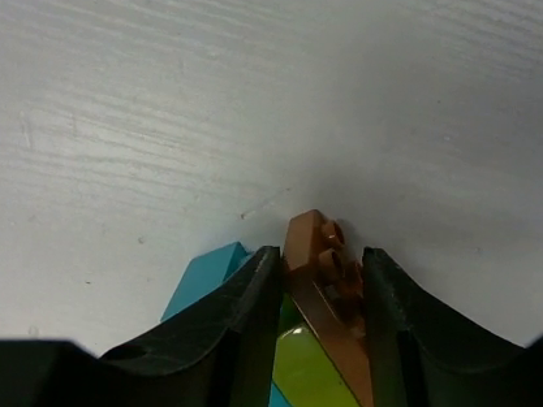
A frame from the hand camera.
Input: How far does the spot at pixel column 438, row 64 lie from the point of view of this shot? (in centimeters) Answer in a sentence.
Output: In this image, the depth of the spot at pixel column 438, row 64 is roughly 13.3 cm.
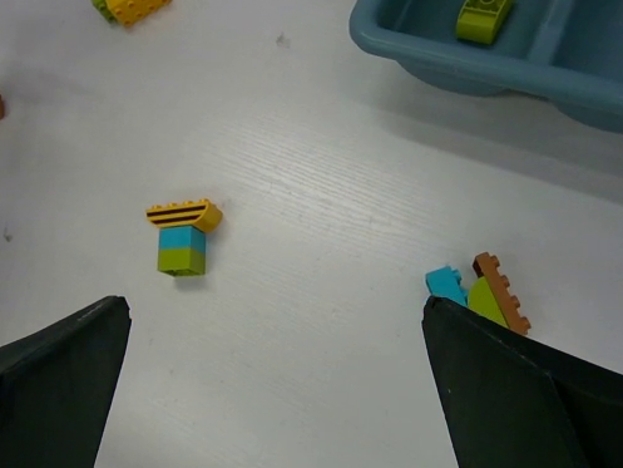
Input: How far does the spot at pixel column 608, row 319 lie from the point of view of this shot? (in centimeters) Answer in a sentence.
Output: In this image, the depth of the spot at pixel column 608, row 319 is roughly 36.5 cm.
